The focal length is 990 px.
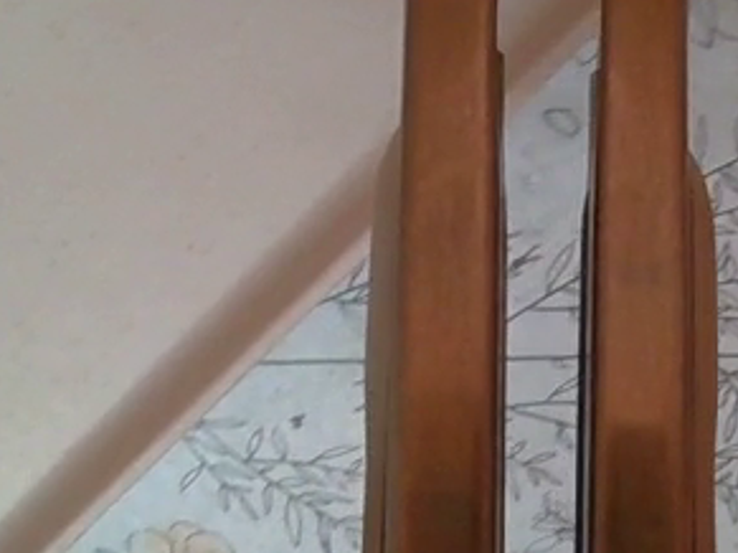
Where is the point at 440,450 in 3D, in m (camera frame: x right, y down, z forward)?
(0.005, 0.013, 0.073)

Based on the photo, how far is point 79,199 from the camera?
0.160 meters

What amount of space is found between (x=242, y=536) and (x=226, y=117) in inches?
3.06

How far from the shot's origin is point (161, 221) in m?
0.161

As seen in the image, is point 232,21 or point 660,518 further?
point 232,21

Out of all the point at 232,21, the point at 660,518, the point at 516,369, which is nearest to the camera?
the point at 660,518

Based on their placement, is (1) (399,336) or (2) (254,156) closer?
(1) (399,336)

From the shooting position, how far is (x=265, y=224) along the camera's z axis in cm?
16.0

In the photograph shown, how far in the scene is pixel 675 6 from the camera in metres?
0.075

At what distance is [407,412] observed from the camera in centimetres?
7.4

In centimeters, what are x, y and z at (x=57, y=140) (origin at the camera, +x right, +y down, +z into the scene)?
(-4.6, -2.0, 15.7)

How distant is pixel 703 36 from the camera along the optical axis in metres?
0.147

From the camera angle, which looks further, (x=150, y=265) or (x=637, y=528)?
(x=150, y=265)

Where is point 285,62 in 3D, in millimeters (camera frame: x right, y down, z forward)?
(-12, -32, 150)

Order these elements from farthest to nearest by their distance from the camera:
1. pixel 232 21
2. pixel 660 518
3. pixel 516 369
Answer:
1. pixel 516 369
2. pixel 232 21
3. pixel 660 518

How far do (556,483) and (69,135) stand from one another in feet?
0.329

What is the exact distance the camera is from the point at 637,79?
0.075 m

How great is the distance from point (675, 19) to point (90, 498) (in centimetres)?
14.1

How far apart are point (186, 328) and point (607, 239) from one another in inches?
4.16

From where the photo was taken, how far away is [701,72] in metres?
0.149

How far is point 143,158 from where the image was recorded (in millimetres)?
157

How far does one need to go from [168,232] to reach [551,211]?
6.1 cm
